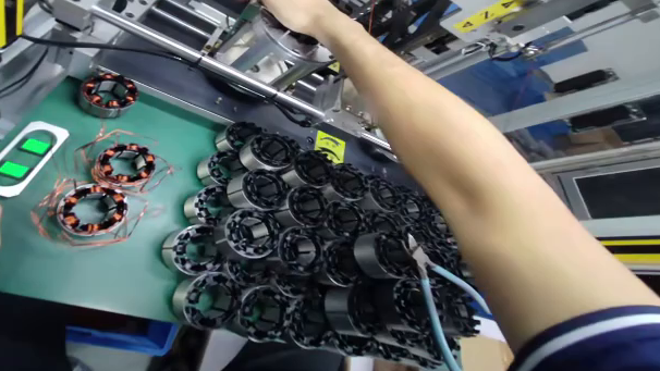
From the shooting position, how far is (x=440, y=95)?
1.037 feet

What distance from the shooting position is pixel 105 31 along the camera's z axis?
289 millimetres

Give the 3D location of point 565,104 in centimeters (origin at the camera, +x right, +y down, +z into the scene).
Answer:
(50.0, -24.2, 83.0)

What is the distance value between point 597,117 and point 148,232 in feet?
2.87

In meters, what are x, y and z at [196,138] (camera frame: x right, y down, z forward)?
(-0.176, -0.079, 0.433)

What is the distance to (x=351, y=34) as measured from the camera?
1.074ft

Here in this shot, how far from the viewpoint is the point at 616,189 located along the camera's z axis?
1894 millimetres

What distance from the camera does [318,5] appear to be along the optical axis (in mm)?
320

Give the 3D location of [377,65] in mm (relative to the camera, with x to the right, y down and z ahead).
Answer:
(47, -152, 321)

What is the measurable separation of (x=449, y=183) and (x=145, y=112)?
1.160 ft

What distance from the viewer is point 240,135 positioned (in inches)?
17.37

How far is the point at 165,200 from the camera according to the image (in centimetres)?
39.2

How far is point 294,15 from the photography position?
12.61 inches

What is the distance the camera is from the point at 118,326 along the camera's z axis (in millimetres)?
1180
